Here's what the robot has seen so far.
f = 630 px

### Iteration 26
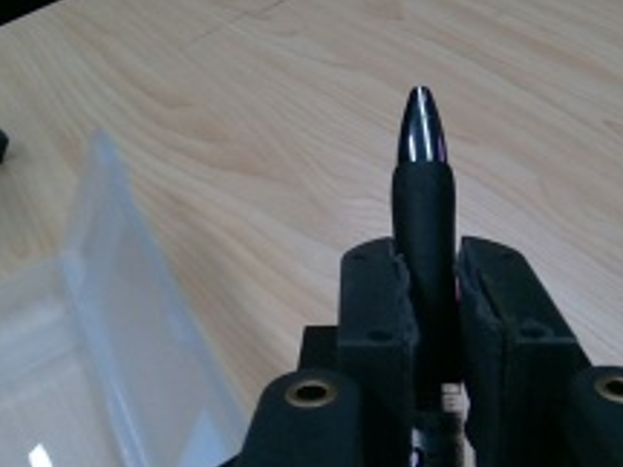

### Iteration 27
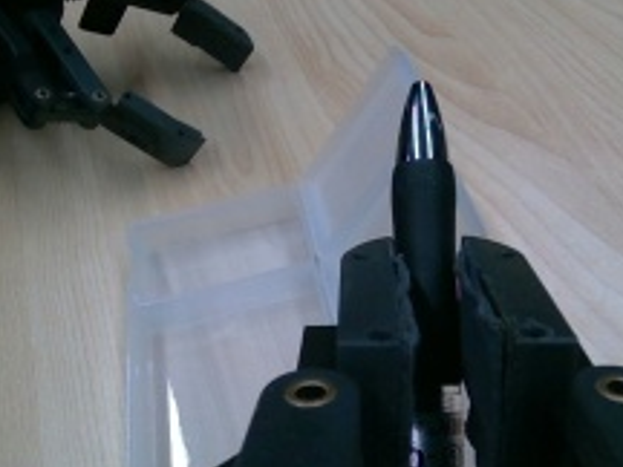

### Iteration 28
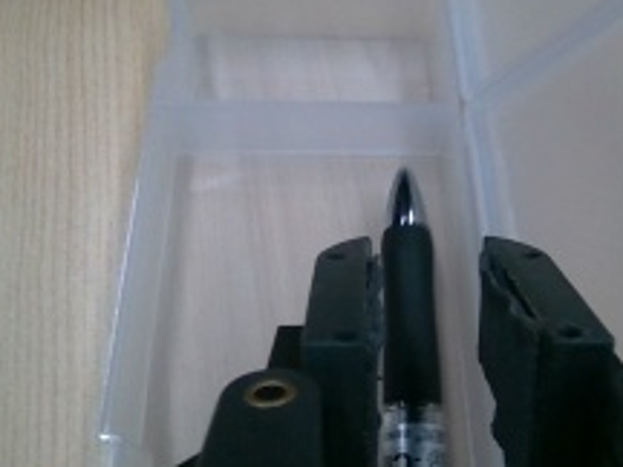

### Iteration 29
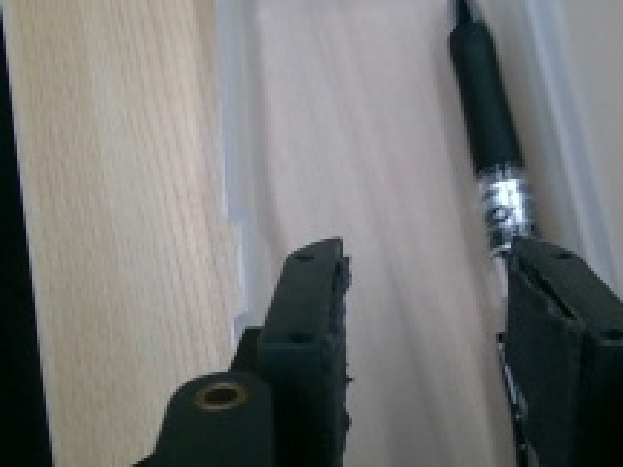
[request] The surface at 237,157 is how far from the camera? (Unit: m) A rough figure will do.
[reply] 0.16
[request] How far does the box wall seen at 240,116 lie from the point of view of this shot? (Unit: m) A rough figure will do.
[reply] 0.16
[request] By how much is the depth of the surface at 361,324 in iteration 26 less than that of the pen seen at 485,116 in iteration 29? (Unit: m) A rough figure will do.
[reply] 0.06
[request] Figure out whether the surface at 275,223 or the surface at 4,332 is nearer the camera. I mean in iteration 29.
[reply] surface at 275,223
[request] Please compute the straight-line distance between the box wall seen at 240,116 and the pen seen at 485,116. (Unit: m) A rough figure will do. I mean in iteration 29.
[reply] 0.06
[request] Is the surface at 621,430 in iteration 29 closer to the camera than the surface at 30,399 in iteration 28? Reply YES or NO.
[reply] YES
